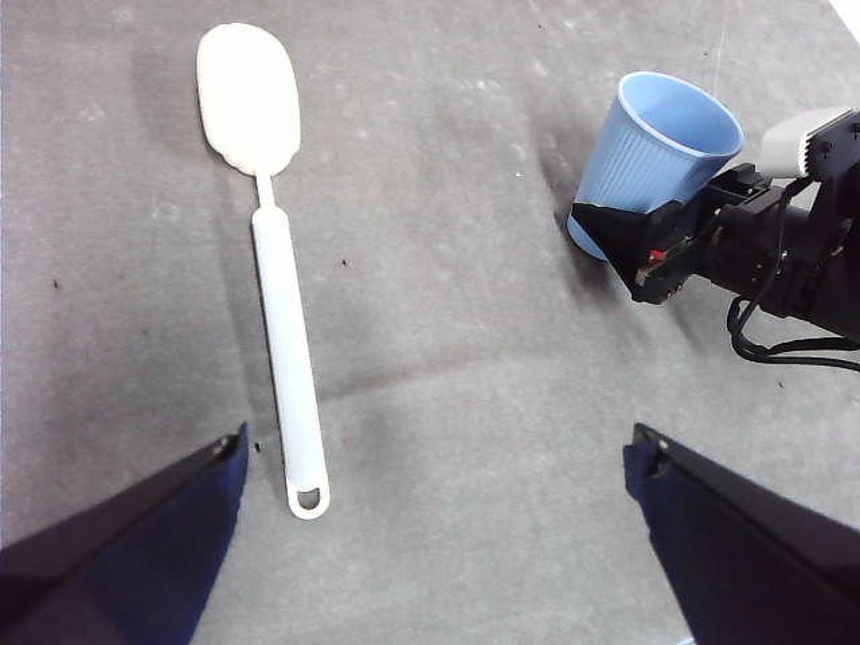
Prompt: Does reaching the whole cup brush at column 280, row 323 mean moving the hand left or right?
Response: left

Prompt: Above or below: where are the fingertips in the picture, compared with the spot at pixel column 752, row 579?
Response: above

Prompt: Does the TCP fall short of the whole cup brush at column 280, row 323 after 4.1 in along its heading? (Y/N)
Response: Y

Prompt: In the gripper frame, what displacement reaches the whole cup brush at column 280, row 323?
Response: left 3.2 in; down 1.5 in; forward 7.0 in

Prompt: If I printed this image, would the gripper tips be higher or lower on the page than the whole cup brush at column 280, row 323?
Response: lower

